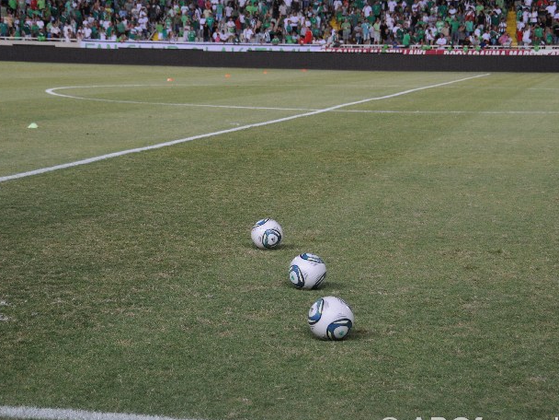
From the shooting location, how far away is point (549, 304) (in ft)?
14.6

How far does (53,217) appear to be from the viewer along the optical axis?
6170 mm

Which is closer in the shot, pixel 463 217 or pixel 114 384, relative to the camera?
pixel 114 384

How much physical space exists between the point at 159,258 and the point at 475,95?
17.0m

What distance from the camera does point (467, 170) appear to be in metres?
8.86

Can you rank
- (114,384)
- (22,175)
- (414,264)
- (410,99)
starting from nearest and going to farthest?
(114,384) → (414,264) → (22,175) → (410,99)

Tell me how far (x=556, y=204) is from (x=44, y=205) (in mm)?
4346

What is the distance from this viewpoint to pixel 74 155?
9255 mm

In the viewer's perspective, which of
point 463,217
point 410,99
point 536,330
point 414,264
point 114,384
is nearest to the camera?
point 114,384

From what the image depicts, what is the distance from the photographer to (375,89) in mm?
22554

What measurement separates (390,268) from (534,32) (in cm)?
3720

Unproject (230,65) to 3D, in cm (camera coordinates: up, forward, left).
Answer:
(686, 3892, 235)

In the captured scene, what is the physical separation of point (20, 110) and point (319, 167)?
743 cm

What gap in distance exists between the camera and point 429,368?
3.53m

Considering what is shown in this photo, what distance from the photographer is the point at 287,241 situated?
5.71 meters

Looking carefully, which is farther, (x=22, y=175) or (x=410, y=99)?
(x=410, y=99)

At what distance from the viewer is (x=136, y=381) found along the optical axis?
333 cm

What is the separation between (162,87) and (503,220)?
16.7m

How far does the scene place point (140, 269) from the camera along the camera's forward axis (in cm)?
495

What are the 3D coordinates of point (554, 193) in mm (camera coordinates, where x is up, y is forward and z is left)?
(150, 7661, -2564)

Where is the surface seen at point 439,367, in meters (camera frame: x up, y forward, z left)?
(-0.68, 3.55, -0.69)

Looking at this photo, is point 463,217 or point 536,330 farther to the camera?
point 463,217

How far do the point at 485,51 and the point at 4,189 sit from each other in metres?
33.4
